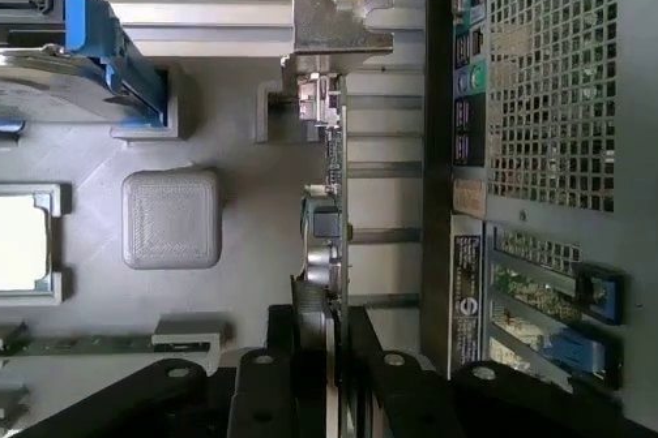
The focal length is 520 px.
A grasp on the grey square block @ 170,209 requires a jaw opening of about 3 centimeters.
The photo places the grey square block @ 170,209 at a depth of 15 centimeters.
